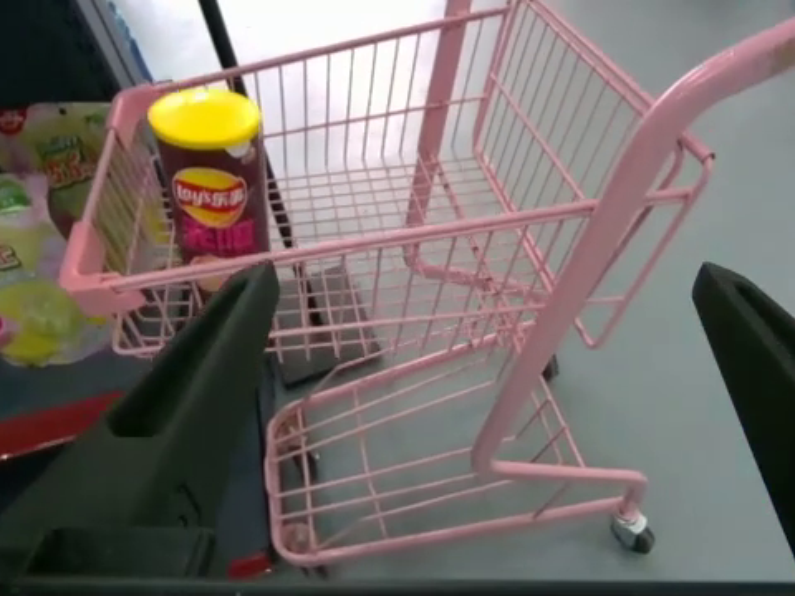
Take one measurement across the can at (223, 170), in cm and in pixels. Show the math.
True span ≈ 6.5 cm
Edge pixels: (166, 180), (264, 164)
Apparent span = √((264 − 166)² + (180 − 164)²) = 99 px
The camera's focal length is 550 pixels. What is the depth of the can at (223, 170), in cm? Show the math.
Distance = focal length × true span / apparent span = 550 × 6.5 / 99 = 36.1 cm
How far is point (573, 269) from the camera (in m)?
0.413
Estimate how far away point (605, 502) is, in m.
0.897
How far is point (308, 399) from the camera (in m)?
1.068
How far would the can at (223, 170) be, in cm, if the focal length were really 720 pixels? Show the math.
Distance = focal length × true span / apparent span = 720 × 6.5 / 99 = 47.3 cm
